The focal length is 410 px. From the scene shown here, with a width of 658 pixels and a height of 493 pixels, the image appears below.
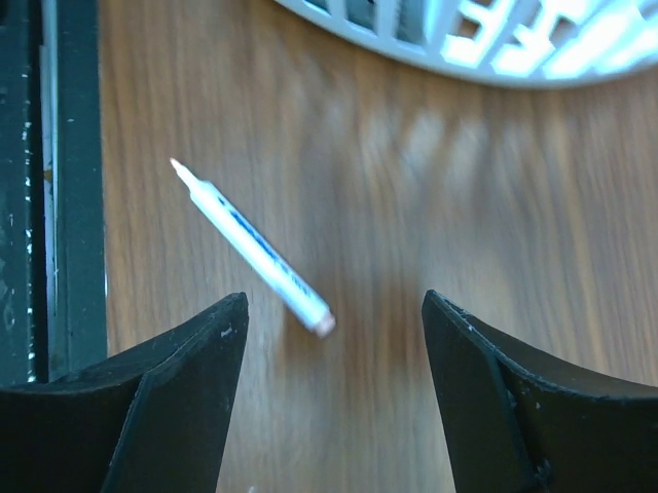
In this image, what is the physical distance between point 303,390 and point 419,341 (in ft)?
0.199

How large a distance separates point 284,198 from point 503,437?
0.150m

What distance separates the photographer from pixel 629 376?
7.35 inches

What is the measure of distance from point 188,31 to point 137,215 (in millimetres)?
99

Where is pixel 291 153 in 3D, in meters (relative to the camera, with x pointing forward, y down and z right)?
(0.201, -0.049, -0.023)

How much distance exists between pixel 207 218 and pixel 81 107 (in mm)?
91

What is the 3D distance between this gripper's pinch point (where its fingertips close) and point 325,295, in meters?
0.047

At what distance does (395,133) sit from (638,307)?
14.2 centimetres

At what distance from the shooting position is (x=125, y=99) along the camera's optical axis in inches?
8.16

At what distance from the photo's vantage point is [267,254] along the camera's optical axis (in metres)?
0.195

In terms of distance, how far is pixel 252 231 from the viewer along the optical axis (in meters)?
0.197

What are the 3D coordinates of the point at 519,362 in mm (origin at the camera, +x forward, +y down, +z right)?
(83, 23, 38)

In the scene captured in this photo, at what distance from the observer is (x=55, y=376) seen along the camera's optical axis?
202 millimetres

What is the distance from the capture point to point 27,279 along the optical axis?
0.203 meters

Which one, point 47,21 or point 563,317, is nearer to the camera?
point 563,317

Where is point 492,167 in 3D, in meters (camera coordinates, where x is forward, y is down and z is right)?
(0.195, -0.041, 0.075)

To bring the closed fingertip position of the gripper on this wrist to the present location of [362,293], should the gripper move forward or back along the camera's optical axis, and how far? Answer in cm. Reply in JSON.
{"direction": "forward", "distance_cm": 4.6}

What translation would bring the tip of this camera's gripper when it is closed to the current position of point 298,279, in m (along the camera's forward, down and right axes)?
(0.045, -0.005, -0.017)

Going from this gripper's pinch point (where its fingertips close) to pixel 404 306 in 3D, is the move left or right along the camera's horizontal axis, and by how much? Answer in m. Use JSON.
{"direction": "right", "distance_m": 0.034}

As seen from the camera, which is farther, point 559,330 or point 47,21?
point 47,21

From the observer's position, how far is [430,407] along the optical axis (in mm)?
191

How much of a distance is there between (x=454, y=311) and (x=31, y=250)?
0.210 m

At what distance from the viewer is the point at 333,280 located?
0.196 metres

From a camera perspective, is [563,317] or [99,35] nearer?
[563,317]

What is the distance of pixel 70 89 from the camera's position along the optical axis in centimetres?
21.0
